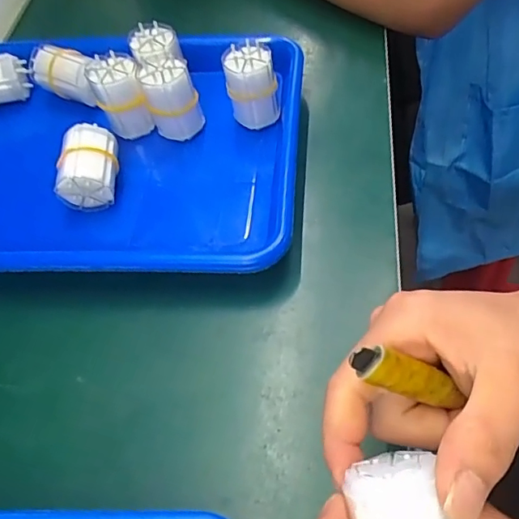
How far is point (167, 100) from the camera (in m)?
0.396
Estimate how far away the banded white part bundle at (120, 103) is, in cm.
41.6
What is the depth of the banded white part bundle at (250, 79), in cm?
41.5
